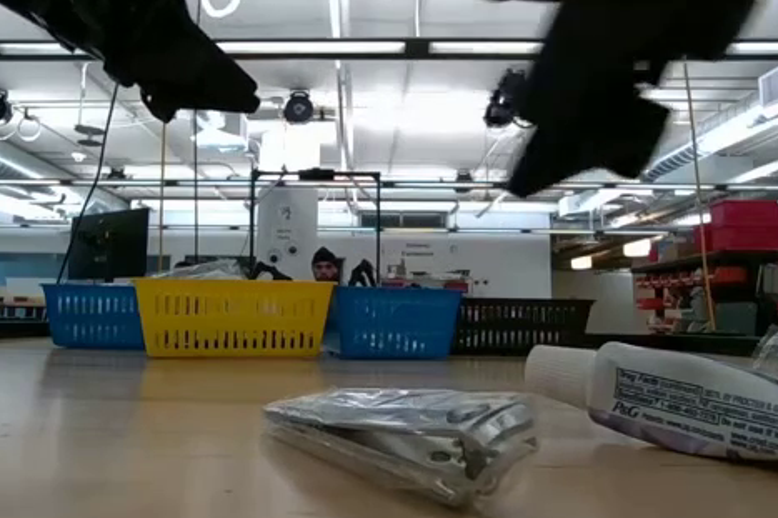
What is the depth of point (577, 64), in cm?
16.7
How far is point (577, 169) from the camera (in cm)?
21.6
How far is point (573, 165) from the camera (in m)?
0.21
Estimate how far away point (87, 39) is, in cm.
34.4
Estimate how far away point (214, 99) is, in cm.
38.5
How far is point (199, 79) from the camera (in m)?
0.34
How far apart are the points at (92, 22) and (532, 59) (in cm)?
23.8
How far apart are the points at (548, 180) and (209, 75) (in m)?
0.23
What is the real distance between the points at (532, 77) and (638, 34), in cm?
3.2
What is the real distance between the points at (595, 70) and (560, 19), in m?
0.02
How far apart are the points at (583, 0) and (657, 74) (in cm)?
7.8
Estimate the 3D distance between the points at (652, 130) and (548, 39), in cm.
8.2
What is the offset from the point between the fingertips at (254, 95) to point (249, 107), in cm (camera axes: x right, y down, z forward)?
-0.5, 0.5, 1.2
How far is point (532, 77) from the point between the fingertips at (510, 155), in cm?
3.0
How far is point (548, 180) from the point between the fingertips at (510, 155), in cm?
3.1
